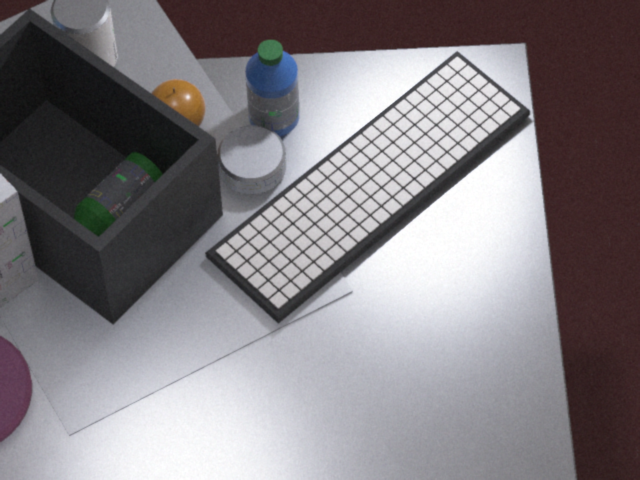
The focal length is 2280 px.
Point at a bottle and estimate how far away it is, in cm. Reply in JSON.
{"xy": [272, 89], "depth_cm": 279.0}
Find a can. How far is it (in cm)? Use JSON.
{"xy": [251, 159], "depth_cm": 281.3}
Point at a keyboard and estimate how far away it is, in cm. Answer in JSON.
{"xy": [366, 186], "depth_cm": 281.1}
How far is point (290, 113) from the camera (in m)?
2.845
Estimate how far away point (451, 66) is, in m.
2.904
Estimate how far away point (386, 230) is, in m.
2.784
